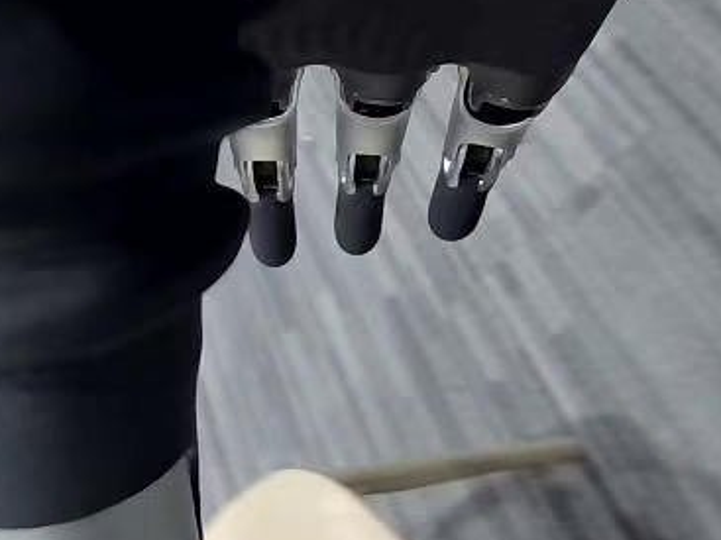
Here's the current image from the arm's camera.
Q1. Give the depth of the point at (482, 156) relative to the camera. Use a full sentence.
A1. In camera coordinates, the point at (482, 156) has a depth of 5.9 inches.

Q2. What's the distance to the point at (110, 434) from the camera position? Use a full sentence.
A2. The distance from the camera to the point at (110, 434) is 2.3 inches.

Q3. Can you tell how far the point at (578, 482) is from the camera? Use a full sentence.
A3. In this image, the depth of the point at (578, 482) is roughly 26.3 inches.

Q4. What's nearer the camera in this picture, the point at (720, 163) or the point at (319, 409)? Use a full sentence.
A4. In this photo, of the point at (720, 163) and the point at (319, 409), the one closer to the camera is the point at (720, 163).

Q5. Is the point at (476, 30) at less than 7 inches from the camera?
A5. yes

